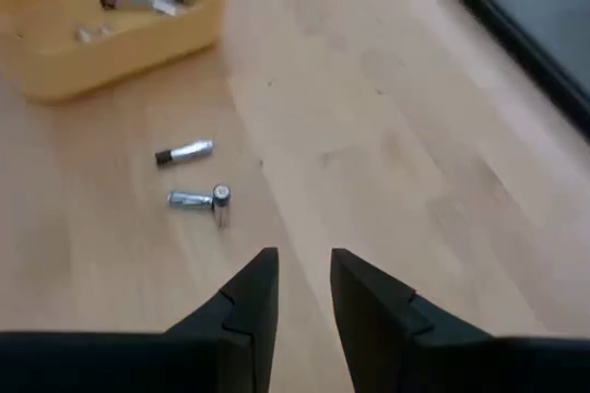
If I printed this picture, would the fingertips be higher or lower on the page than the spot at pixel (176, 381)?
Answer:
higher
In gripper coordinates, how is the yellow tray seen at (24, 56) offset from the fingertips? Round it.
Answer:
0.17 m to the left, 0.06 m up, 0.15 m forward
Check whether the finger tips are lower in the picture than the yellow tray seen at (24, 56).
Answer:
yes
